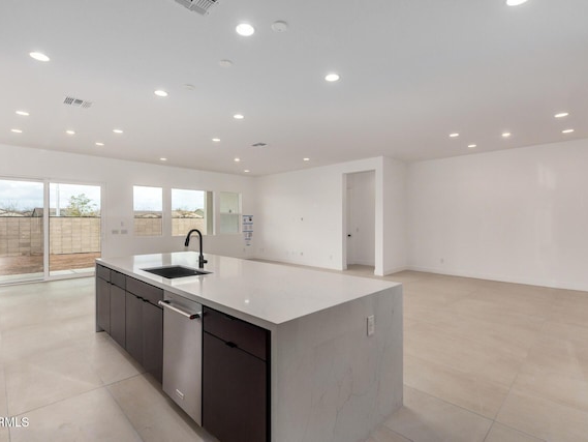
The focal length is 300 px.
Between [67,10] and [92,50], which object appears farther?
[92,50]

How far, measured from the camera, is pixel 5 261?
588 centimetres

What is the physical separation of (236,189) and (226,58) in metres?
7.15

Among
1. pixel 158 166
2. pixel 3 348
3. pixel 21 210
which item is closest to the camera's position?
pixel 3 348

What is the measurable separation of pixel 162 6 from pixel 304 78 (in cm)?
148

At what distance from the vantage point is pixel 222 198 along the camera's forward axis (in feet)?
31.2

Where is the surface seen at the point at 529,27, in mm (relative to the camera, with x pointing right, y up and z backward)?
(1777, 1460, -2334)

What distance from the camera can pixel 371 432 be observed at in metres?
1.85

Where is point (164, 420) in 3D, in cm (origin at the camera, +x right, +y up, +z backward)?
(-85, -130, -195)

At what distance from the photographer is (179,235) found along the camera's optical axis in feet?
27.5

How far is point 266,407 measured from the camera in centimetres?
136

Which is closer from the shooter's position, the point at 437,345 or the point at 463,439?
the point at 463,439

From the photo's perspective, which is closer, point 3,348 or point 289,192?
point 3,348

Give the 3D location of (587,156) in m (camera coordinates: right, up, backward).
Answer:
(5.30, 1.16, -5.61)

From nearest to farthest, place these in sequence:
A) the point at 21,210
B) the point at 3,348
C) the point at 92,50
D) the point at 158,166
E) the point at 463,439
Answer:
the point at 463,439 < the point at 92,50 < the point at 3,348 < the point at 21,210 < the point at 158,166

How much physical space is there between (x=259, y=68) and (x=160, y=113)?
1.90 metres

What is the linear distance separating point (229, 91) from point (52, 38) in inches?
63.1

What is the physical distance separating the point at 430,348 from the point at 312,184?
5995 mm

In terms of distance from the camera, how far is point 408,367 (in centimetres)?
273

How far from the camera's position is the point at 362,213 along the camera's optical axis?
9018 millimetres

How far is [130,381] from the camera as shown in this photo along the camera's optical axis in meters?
2.43

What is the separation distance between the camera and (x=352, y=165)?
24.9 feet

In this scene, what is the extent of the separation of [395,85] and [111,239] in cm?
691
